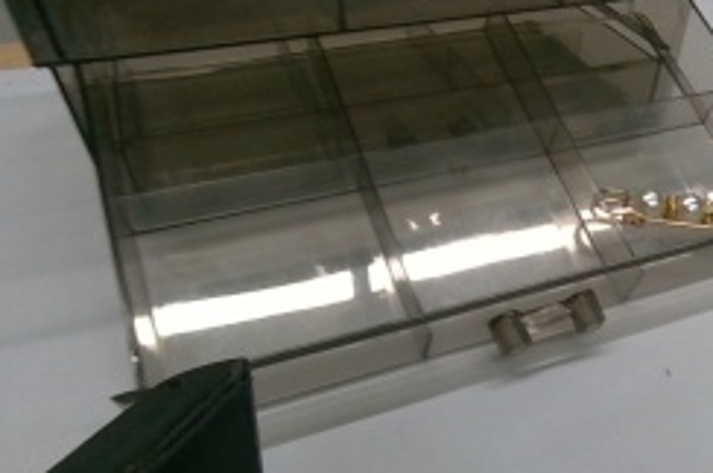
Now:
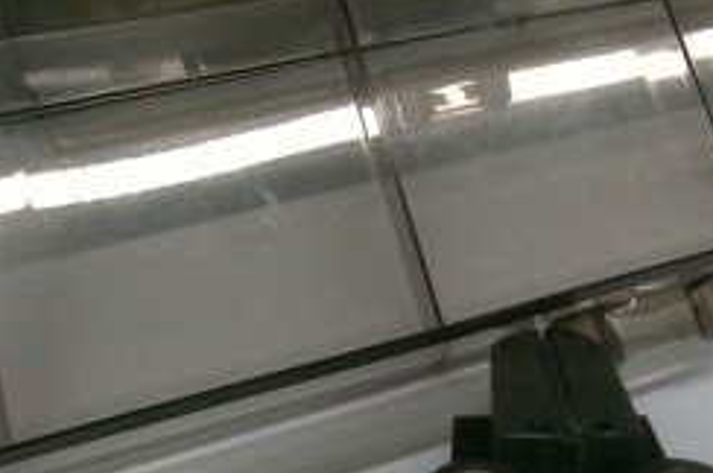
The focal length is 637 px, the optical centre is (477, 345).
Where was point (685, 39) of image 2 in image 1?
[562, 177]
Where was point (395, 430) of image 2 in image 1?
[401, 384]
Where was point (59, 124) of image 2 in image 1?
[188, 233]
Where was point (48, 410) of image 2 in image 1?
hidden
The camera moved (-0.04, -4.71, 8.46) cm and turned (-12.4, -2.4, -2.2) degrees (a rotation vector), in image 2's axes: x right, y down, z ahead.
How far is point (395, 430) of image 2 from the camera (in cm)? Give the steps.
Match in image 1: (401, 384)
Lens distortion: small
Without the rotation = (401, 384) rotated by (12.4, 2.4, 2.2) degrees = (429, 243)
Parallax in y = 243 − 430 = -187 px
Pixels from centre = 243 − 345 = -102 px
Depth = (focal length × move down − pixels from centre × move ahead) / parallax = (637 × (-4.71) − (-102) × 8.46) / (-187) = (-3000.27 − (-862.92)) / (-187) = -2137.35 / (-187) = 11.4 cm
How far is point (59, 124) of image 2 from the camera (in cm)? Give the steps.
Match in image 1: (188, 233)
Lens distortion: small
Without the rotation = (188, 233) rotated by (12.4, 2.4, 2.2) degrees = (209, 75)
Parallax in x = 209 − 59 = 150 px
Pixels from centre = 209 − 477 = -268 px
Depth = (focal length × move right − pixels from centre × move ahead) / parallax = (637 × (-0.04) − (-268) × 8.46) / 150 = (-25.48 − (-2267.28)) / 150 = 2241.8 / 150 = 14.9 cm
